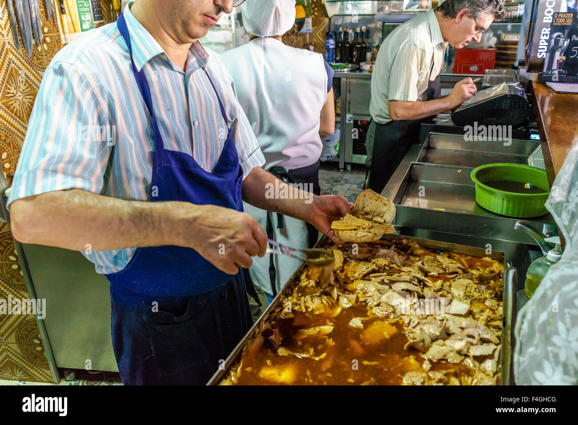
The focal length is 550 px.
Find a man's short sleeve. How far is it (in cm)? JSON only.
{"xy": [65, 136], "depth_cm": 105.4}
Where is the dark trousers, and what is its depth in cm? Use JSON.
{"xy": [177, 333], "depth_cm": 134.0}
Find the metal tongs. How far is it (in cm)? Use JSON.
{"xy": [308, 253], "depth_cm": 135.5}
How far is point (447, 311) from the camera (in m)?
1.250
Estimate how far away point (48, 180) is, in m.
1.028
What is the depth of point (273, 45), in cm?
199.5
